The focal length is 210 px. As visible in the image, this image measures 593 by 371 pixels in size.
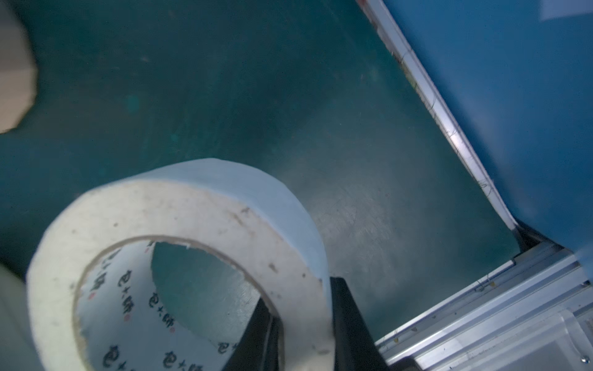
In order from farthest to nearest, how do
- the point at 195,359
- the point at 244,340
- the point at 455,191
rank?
1. the point at 455,191
2. the point at 195,359
3. the point at 244,340

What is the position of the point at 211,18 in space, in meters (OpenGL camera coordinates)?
(-0.080, 0.145, -0.199)

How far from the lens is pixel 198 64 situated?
8.21 inches

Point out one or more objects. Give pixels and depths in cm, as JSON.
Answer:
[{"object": "metal frame rail", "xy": [449, 129], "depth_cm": 23.3}]

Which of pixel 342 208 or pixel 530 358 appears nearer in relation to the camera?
pixel 342 208

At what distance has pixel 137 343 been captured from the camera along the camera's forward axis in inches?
3.78

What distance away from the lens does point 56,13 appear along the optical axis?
0.204 metres

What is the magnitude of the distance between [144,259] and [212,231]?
6.4cm

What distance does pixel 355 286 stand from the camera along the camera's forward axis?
0.255m

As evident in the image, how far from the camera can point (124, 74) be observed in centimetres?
21.4

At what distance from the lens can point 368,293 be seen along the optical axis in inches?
10.09

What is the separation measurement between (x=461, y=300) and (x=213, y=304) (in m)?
0.312

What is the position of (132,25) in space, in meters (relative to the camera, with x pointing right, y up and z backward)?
(-0.160, 0.142, -0.203)

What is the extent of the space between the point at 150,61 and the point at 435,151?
30.4 centimetres

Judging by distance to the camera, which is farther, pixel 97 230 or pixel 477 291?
pixel 477 291

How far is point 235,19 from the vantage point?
0.198 meters

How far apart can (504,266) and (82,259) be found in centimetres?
36.6

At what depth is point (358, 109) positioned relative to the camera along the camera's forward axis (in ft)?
0.690
